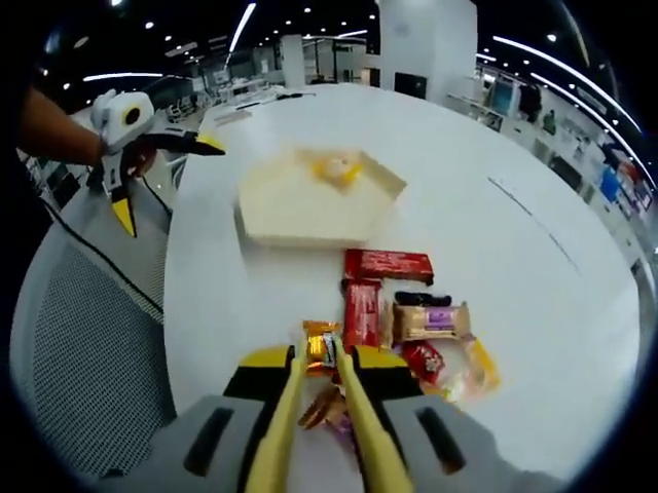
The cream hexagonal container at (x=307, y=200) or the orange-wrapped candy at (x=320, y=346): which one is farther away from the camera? The cream hexagonal container, by depth.
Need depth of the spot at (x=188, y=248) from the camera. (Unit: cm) Estimated at 24.2 cm.
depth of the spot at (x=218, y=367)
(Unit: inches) Somewhere near 5.9 in.
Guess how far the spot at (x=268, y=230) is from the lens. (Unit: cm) 24.5 cm or so.
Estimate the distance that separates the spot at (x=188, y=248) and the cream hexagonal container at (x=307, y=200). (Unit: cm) roughly 17.1 cm
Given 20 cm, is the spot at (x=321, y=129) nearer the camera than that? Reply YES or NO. NO
